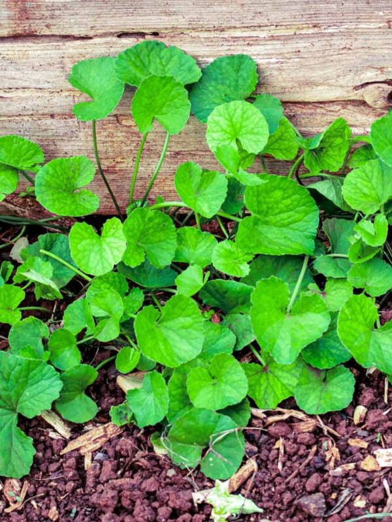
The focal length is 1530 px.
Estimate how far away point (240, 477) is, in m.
0.914
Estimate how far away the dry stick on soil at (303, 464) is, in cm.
92.0
